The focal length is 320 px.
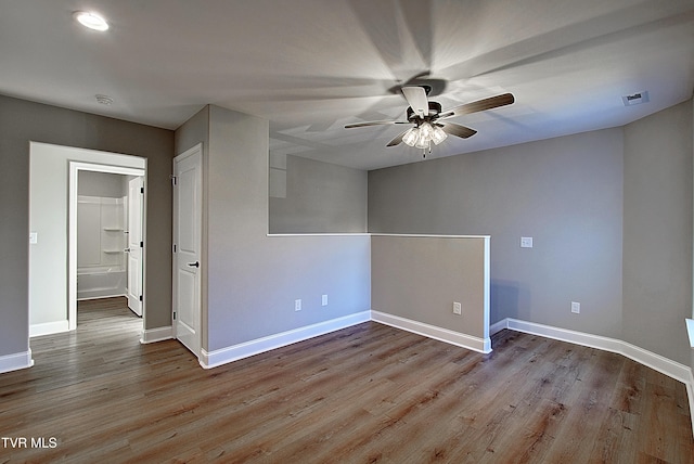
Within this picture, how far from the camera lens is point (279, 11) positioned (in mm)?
1678

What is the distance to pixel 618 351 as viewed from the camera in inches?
135

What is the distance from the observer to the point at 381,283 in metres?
4.47

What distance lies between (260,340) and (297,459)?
1.65m

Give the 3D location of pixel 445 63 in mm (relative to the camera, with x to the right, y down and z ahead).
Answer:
(672, -1154, 2217)

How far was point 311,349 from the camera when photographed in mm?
3455

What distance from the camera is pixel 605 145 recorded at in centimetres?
354

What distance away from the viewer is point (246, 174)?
3.25 m

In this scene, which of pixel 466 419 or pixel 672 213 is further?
pixel 672 213

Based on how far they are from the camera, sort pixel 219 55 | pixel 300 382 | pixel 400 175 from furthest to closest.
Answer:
pixel 400 175
pixel 300 382
pixel 219 55

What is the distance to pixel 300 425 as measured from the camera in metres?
2.14

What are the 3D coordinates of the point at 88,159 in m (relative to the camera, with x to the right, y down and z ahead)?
(-3.29, -0.92, 4.12)

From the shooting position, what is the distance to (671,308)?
2.95 meters

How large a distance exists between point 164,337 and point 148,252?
100 cm

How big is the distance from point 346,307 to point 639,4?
3.71 meters

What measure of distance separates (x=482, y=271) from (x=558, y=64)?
1.97m

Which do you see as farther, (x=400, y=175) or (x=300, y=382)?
(x=400, y=175)

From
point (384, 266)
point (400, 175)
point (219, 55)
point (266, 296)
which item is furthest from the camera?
point (400, 175)

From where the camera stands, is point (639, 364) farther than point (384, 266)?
No

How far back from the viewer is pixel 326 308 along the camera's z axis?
403 centimetres

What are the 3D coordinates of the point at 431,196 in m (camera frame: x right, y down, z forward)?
(1.34, -0.56, 5.17)

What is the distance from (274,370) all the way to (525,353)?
257 centimetres

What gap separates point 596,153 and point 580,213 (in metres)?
0.67
